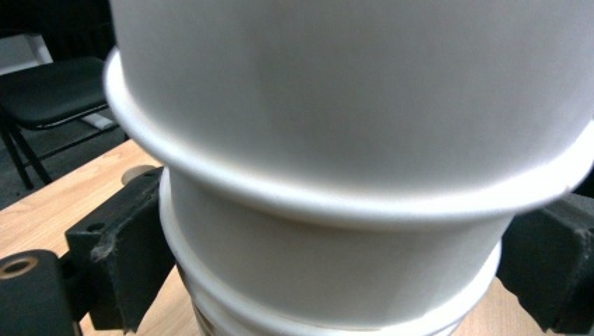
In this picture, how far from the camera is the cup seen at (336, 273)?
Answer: That's 4.8 centimeters.
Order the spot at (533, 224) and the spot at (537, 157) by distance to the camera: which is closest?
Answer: The spot at (537, 157), by the look of it.
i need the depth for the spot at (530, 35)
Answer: 3.0 centimeters from the camera.
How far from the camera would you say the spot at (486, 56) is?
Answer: Approximately 3.1 centimeters.
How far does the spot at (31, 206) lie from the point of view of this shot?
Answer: 37.1 centimeters from the camera.
